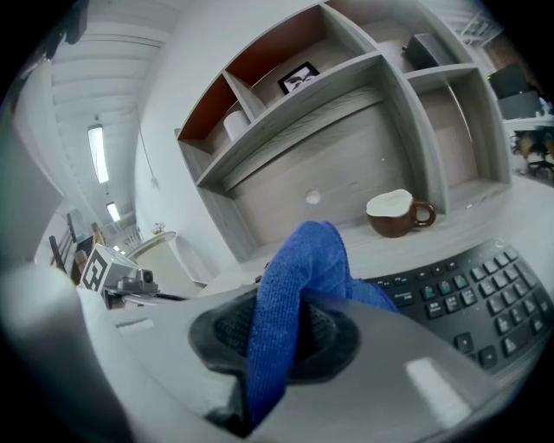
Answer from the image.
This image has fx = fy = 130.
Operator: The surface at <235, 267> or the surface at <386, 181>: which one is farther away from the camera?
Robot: surface at <235, 267>
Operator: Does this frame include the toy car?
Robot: nope
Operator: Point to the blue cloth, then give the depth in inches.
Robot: <298, 268>, 3.3 in
